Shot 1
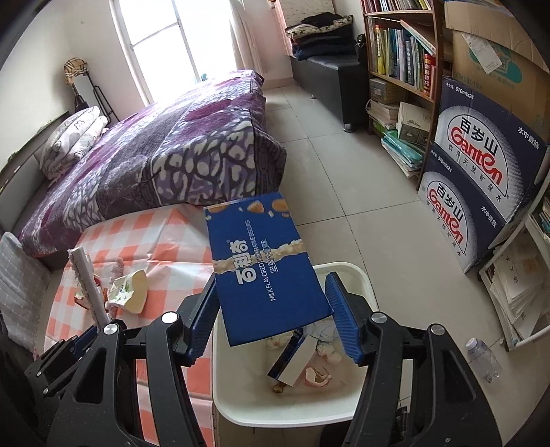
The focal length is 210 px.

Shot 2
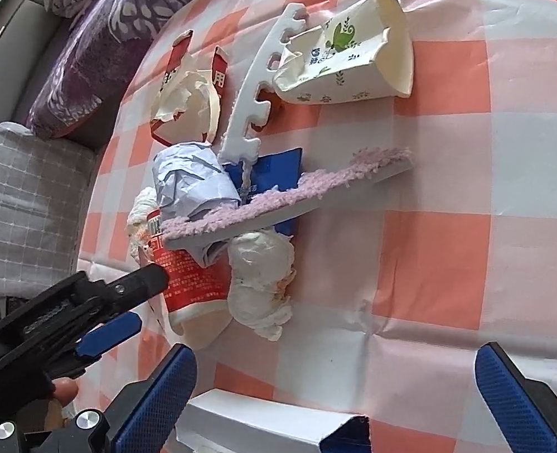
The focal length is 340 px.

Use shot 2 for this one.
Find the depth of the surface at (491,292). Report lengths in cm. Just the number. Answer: 13.2
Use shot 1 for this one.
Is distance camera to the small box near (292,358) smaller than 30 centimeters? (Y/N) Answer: N
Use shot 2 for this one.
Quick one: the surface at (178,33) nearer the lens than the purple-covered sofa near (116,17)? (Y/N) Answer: Y
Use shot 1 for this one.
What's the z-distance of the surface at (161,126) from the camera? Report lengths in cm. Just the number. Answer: 68.3
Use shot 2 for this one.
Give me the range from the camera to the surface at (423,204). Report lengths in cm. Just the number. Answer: 16.3
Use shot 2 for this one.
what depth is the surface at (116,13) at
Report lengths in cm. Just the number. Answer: 54.7
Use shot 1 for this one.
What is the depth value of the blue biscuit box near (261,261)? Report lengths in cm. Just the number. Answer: 11.0
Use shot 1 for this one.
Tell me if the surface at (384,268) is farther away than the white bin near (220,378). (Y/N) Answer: Y
